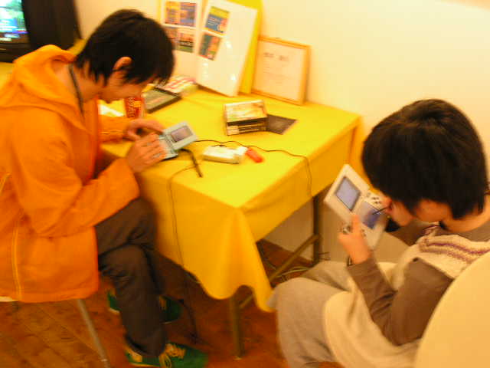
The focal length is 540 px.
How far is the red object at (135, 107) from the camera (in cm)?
179.6
